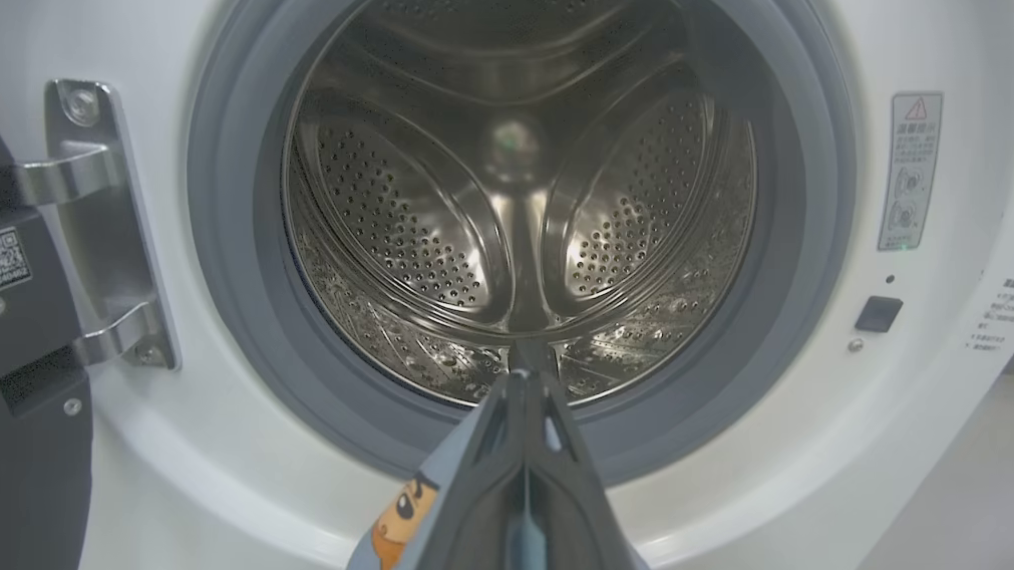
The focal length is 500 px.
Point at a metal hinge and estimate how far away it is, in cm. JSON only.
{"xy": [73, 185], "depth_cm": 18.6}
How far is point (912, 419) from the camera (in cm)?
30.5
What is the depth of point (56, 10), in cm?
17.3
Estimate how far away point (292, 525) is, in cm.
31.2
